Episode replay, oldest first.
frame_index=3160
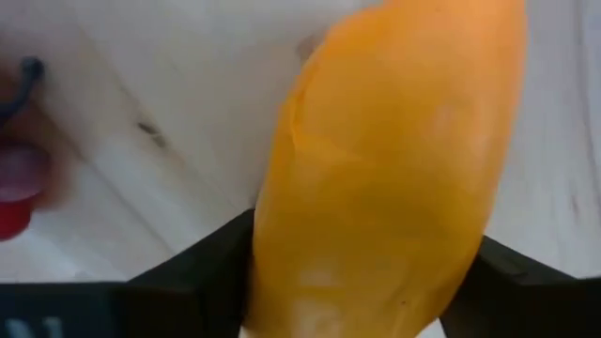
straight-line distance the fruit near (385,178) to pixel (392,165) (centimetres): 0.3
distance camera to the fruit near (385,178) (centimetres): 6.5
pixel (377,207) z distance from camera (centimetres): 6.7
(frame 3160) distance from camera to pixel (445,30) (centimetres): 6.3
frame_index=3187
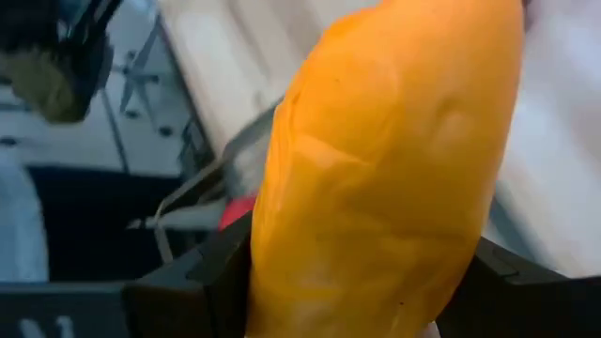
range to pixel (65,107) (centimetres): 128.6
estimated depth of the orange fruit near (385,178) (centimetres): 5.8
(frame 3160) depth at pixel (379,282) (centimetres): 7.1
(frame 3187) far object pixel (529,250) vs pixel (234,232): pixel (529,250)
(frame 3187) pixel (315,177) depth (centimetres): 6.1
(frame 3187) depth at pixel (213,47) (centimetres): 47.8
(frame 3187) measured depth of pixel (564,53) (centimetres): 25.4
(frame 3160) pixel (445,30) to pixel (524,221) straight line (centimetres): 8.7
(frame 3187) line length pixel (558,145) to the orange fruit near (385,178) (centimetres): 28.2
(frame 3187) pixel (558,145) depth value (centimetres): 25.4
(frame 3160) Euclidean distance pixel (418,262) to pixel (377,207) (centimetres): 1.7
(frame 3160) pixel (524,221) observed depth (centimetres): 11.3
